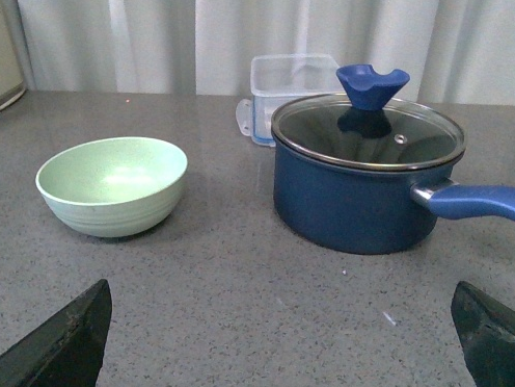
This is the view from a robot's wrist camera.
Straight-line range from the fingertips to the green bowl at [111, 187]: 36 centimetres.
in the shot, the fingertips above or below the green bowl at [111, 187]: Below.
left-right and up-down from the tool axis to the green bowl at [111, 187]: Left by 14 centimetres / down by 13 centimetres.
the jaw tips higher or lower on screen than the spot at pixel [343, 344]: Higher.
